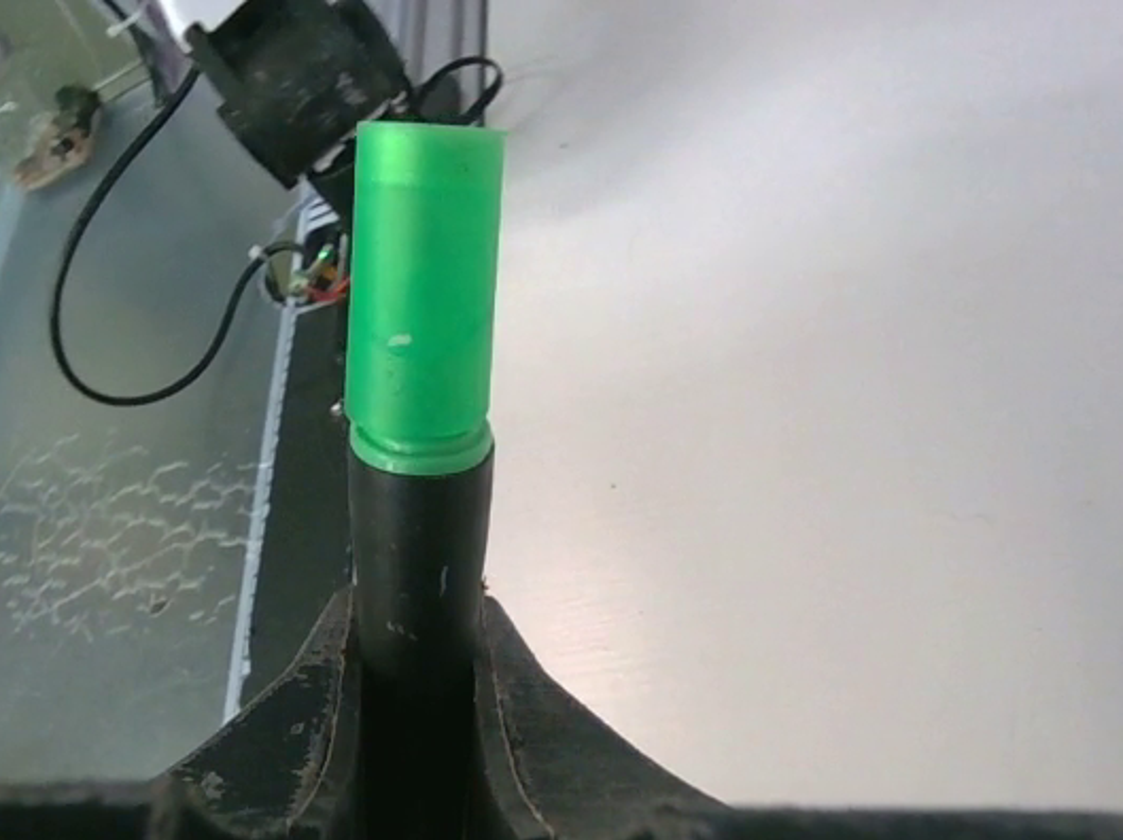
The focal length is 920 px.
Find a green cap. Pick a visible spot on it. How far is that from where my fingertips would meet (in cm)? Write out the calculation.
Where the fingertips would meet: at (420, 613), depth ≈ 14.9 cm
Green cap: at (425, 164), depth ≈ 8.4 cm
Ahead = object depth − fingertip depth = 8.4 − 14.9 = -6.5 cm
Right of the fingertips ≈ 0.1 cm
Down from the fingertips ≈ -4.8 cm
Straight-line distance = √(ahead² + right² + down²) = √((-6.5)² + 0.1² + (-4.8)²) = 8.1 cm
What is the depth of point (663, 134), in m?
0.47
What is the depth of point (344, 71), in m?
0.42
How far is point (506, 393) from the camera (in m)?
0.45
